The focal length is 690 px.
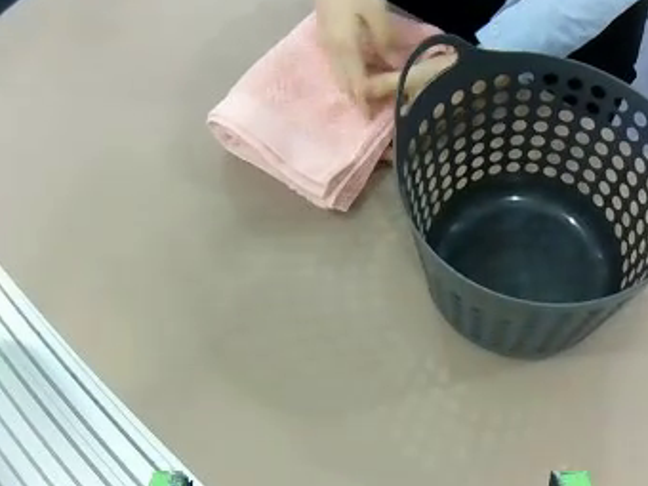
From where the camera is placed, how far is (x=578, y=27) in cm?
65.7

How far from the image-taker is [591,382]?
633 mm

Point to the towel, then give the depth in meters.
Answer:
[292,124], 0.748 meters

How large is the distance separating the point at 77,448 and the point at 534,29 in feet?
2.428

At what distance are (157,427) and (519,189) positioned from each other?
0.456m

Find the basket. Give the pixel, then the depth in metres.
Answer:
(557, 202), 0.714 metres

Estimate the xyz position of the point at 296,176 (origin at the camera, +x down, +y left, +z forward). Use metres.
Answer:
(-0.070, 0.029, 0.723)

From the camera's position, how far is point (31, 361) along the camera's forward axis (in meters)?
0.895

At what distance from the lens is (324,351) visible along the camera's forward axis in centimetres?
68.4

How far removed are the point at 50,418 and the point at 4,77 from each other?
0.507m

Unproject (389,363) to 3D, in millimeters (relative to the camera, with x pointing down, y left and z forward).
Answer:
(118, -65, 670)

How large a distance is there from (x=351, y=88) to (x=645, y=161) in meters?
0.306

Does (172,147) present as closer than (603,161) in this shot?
No

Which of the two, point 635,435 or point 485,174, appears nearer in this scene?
point 635,435

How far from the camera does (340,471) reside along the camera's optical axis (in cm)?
62.6

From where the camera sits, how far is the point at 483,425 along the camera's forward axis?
629mm

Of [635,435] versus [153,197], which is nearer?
[635,435]

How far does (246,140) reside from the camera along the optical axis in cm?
74.5

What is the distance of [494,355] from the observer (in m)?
0.660
